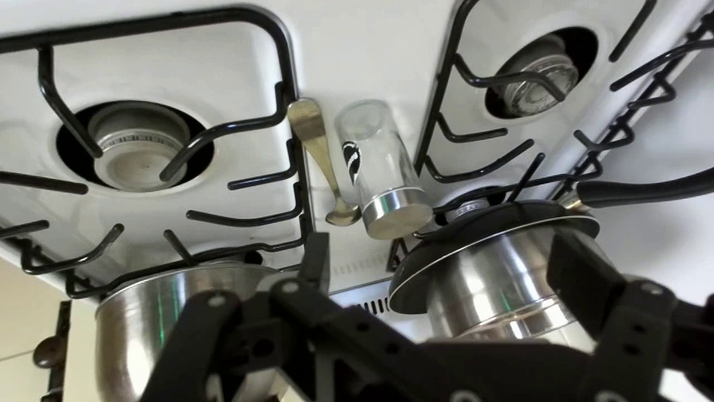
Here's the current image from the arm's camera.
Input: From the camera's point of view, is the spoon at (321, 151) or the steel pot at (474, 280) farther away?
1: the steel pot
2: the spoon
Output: 1
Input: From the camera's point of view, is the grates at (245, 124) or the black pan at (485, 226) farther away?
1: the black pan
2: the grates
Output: 1
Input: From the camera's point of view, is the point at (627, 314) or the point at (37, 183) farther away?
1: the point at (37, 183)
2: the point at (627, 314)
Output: 1
